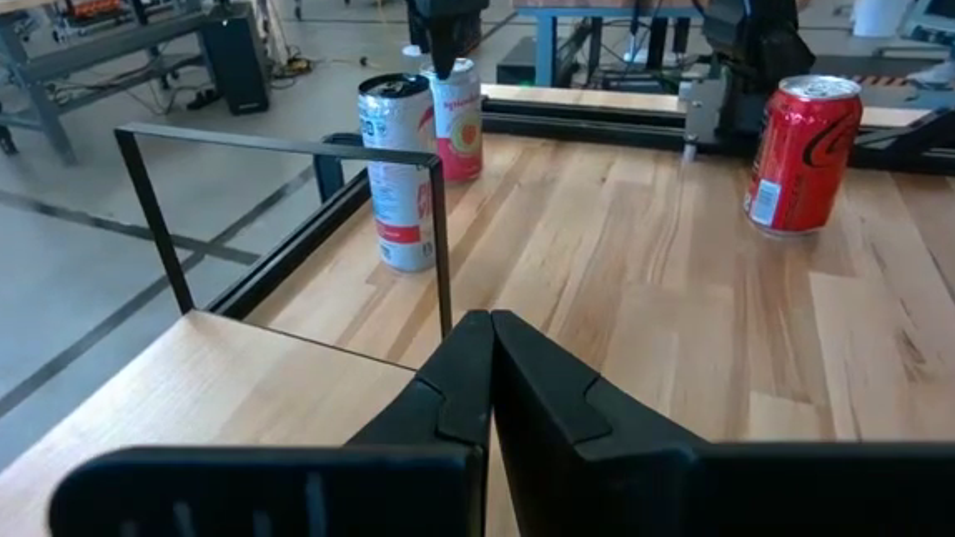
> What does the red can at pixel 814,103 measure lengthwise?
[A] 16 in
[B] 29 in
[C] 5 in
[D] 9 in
C
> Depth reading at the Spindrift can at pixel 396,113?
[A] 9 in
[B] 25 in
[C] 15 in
C
